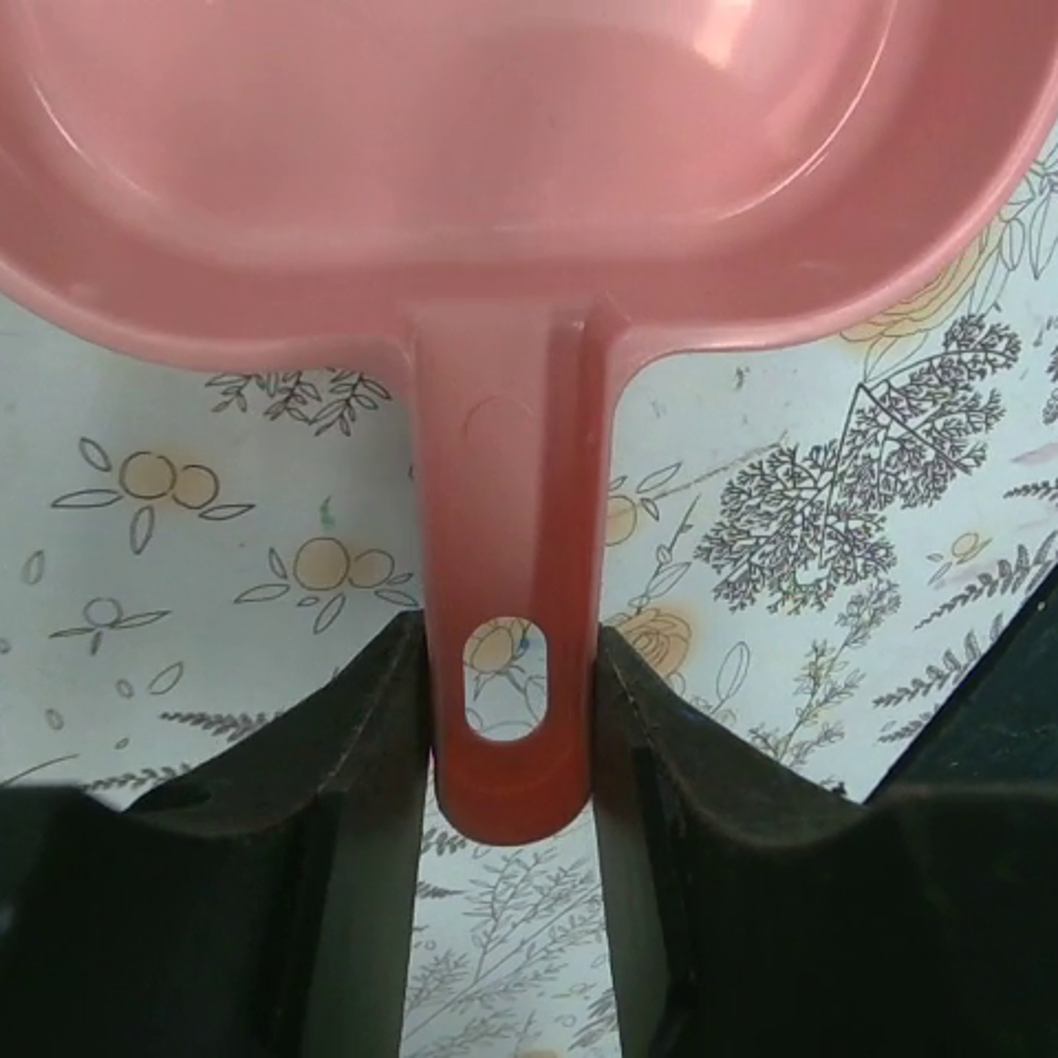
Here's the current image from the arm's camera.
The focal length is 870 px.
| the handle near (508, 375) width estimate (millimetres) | 24 |
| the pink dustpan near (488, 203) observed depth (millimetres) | 124 |
